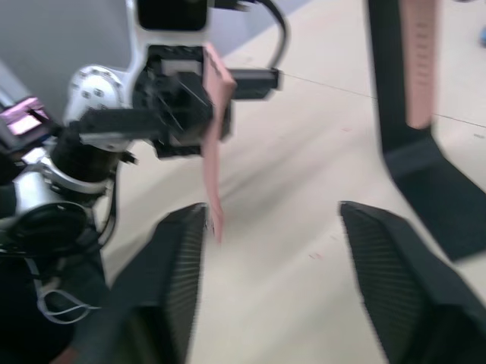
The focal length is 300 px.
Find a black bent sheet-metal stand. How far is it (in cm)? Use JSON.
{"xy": [449, 204], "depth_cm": 23.2}
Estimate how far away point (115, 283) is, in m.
0.065
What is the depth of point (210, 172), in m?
0.161
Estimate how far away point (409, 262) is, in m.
0.065
